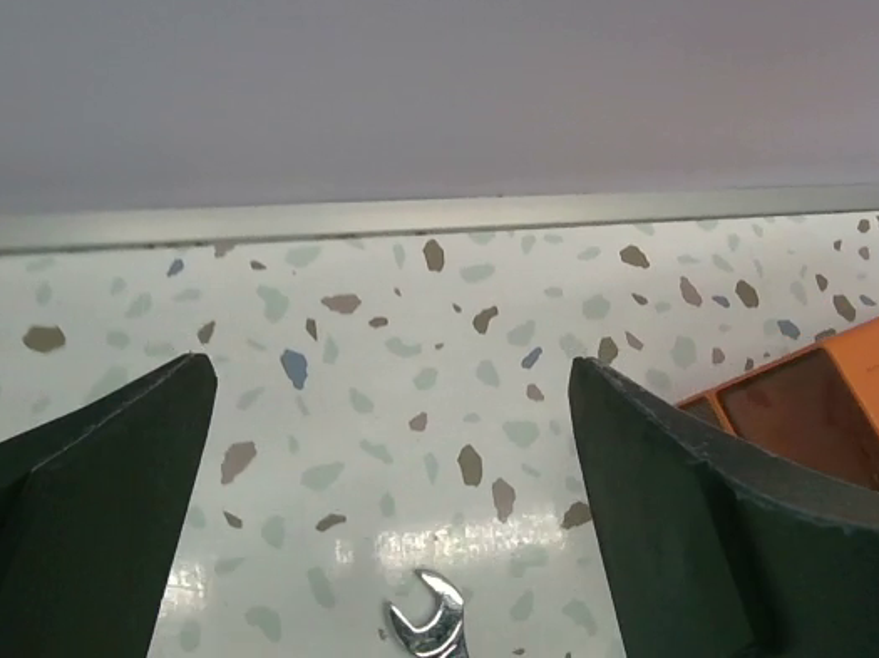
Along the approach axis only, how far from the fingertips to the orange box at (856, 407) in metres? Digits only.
0.029

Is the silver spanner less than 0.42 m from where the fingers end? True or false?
true

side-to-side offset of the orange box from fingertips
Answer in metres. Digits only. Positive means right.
+0.156

